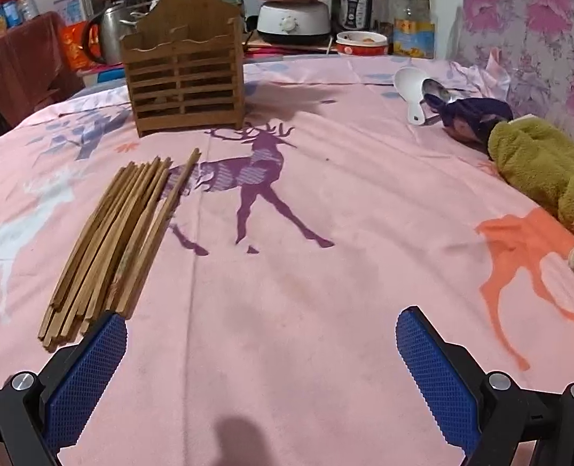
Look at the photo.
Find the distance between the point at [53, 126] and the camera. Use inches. 18.5 inches.
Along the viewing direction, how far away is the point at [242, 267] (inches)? 8.2 inches.
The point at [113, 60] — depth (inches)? 36.3 inches.
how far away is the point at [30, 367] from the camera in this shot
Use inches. 5.5 inches.
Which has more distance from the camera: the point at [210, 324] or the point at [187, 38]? The point at [187, 38].
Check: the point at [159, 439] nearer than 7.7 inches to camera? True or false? True.
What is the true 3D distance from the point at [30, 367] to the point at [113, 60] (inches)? 44.7 inches.
